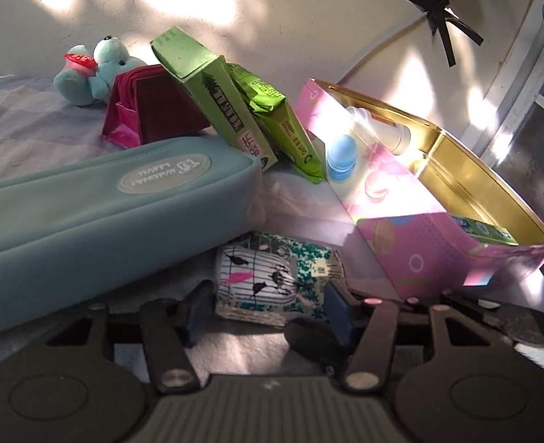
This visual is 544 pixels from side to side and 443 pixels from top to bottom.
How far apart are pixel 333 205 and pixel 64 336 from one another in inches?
9.64

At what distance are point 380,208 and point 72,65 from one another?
0.32 m

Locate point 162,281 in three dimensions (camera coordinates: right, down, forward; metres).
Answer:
(-0.060, 0.033, 0.162)

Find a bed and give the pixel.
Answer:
[3,111]

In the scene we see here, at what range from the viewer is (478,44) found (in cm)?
44.1

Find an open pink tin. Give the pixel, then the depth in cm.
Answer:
(395, 213), 23.0 cm

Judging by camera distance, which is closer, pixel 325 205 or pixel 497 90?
pixel 325 205

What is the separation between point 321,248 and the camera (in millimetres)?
178

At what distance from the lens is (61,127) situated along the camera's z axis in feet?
0.75

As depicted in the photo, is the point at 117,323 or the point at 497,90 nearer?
the point at 117,323

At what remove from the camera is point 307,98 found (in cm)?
36.5

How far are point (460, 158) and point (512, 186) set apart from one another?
0.693ft

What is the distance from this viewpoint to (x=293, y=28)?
37.1 cm

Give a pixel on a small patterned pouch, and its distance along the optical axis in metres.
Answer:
(277,277), 0.158 metres

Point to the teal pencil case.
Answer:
(79, 213)

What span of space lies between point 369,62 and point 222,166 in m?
0.39

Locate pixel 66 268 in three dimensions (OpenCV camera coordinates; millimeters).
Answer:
(-83, 19, 107)

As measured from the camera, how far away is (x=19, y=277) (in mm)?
92

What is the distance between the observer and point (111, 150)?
229mm

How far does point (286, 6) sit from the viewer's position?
1.127 feet

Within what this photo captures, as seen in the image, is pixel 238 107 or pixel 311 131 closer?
pixel 238 107
